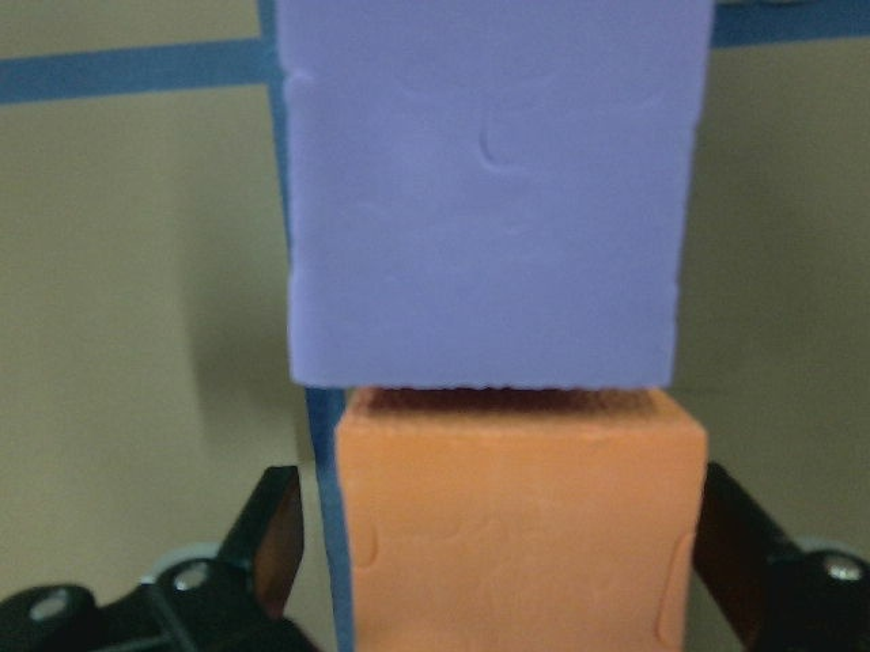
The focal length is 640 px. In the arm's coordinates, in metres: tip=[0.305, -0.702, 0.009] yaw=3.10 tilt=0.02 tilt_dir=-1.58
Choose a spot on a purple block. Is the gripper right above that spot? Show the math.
Purple block: at (491, 150)
Where the gripper would land: (491, 478)
Offset right in the picture: about -0.002 m
Offset up in the picture: about 0.075 m
Picture right, in the arm's axes = (cos(yaw), sin(yaw)) = (cos(3.10), sin(3.10)) = (-0.999, 0.042)
Picture up, in the arm's axes = (-sin(yaw), cos(yaw)) = (-0.042, -0.999)
Move = offset right * picture right + offset up * picture up = -0.002 * (-0.999, 0.042) + 0.075 * (-0.042, -0.999) = (-0.001, -0.075) m
New position = tip + move = (0.305, -0.702) + (-0.001, -0.075) = (0.304, -0.777) m
Distance to move = sqrt((-0.001)^2 + (-0.075)^2) = 0.075 m
Lined up (within 0.02 m)? 0.075 >= 0.02, so no
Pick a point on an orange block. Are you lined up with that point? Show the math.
Orange block: at (521, 522)
Where the gripper would land: (491, 478)
Offset right in the picture: about 0.002 m
Offset up in the picture: about 0.016 m (as if seen from straight overhead; perspective puts the point's pixel below the landing spot)
Picture right, in the arm's axes = (cos(yaw), sin(yaw)) = (cos(3.10), sin(3.10)) = (-0.999, 0.042)
Picture up, in the arm's axes = (-sin(yaw), cos(yaw)) = (-0.042, -0.999)
Move = offset right * picture right + offset up * picture up = 0.002 * (-0.999, 0.042) + 0.016 * (-0.042, -0.999) = (-0.003, -0.016) m
New position = tip + move = (0.305, -0.702) + (-0.003, -0.016) = (0.302, -0.718) m
Distance to move = sqrt((-0.003)^2 + (-0.016)^2) = 0.016 m
Lined up (within 0.02 m)? 0.016 < 0.02, so yes
